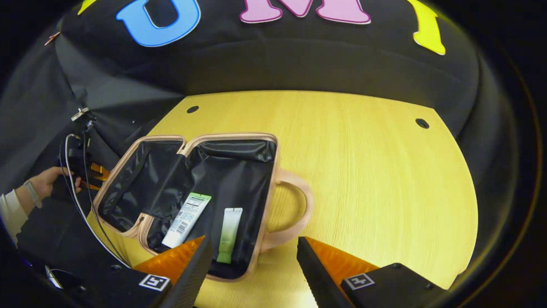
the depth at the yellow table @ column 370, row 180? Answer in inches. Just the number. 13.9
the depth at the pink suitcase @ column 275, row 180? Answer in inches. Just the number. 12.2
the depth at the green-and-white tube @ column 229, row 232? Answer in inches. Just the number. 10.8
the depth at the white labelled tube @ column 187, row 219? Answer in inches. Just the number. 11.4
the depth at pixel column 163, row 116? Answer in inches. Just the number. 30.5
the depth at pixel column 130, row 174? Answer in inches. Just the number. 14.9
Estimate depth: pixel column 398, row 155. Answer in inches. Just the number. 15.2
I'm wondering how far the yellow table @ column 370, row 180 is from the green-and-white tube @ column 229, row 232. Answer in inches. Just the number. 12.5
